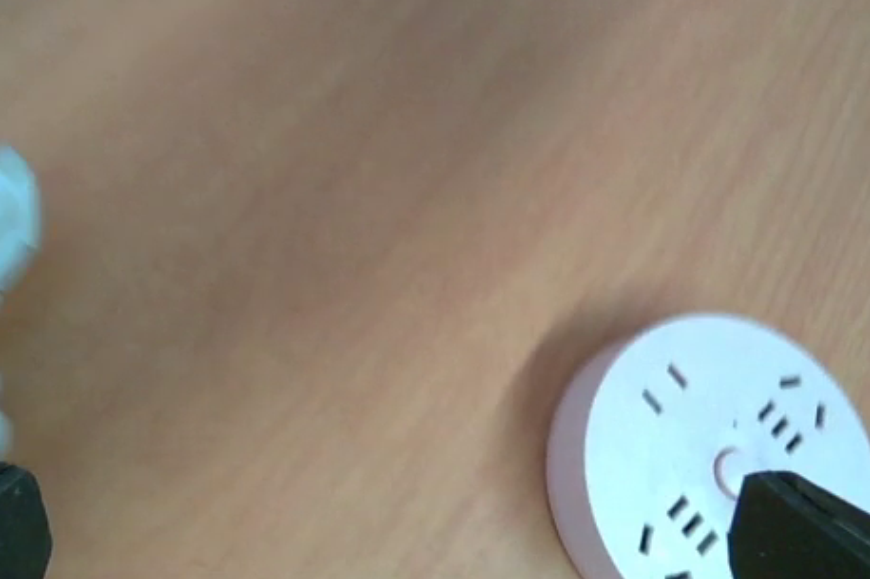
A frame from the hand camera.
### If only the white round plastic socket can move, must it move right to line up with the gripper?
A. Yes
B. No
B

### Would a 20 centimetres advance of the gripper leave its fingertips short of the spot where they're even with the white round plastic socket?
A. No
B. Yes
A

